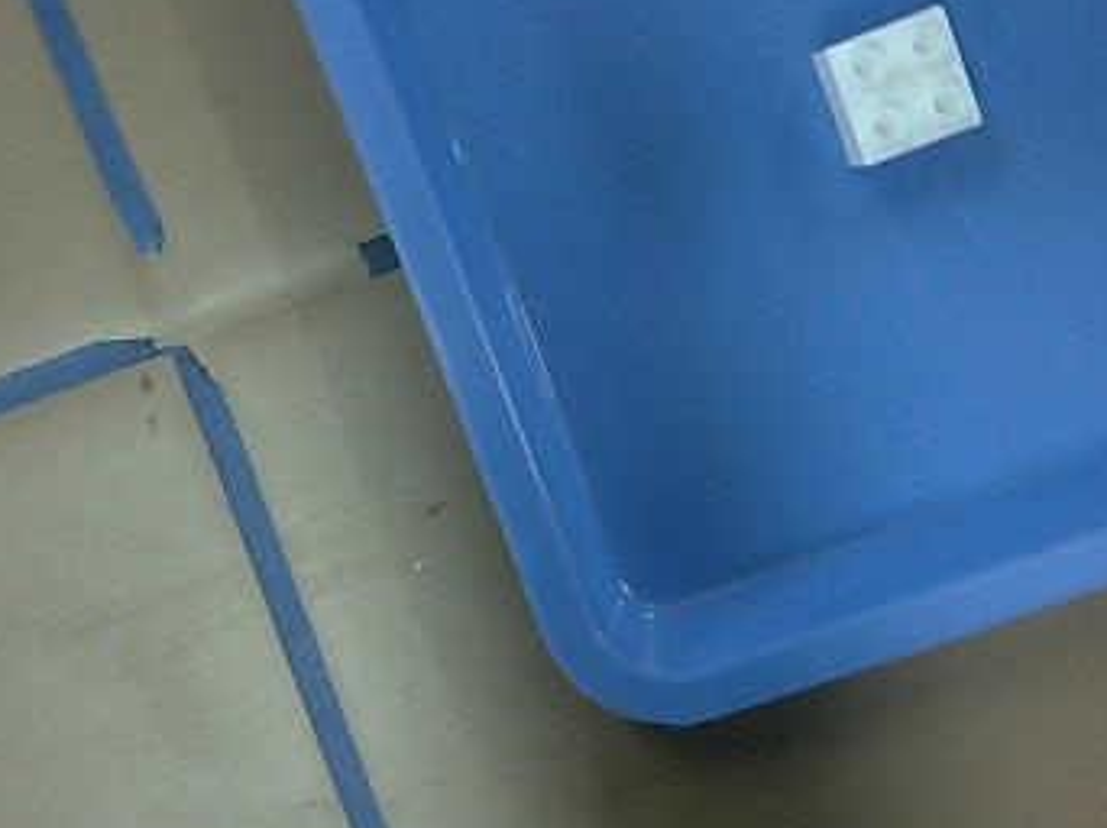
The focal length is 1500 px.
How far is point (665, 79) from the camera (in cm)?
41.1
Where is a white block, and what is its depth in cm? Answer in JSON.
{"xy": [894, 85], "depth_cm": 39.1}
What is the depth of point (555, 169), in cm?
41.5
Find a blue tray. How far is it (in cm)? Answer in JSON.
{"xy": [810, 412], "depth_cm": 42.1}
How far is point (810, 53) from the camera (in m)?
0.409
